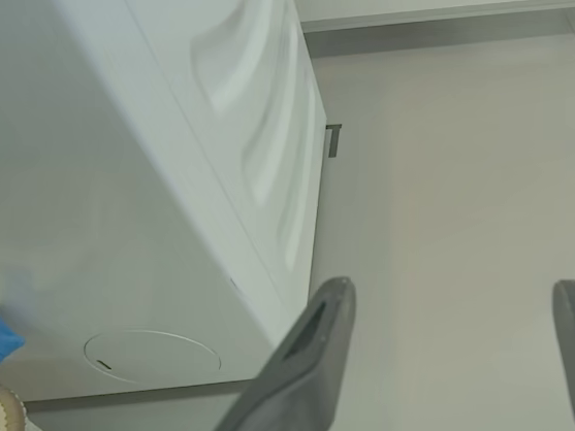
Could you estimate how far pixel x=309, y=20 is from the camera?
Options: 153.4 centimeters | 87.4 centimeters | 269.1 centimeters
87.4 centimeters
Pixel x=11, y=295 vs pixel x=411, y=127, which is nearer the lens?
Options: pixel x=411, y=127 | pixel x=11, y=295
pixel x=11, y=295
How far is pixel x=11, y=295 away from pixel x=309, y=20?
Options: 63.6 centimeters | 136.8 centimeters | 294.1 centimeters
63.6 centimeters
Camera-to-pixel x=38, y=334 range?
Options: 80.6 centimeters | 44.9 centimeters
44.9 centimeters
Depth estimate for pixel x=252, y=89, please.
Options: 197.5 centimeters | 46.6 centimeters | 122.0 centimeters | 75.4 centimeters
46.6 centimeters
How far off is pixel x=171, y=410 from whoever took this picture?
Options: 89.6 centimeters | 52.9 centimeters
52.9 centimeters
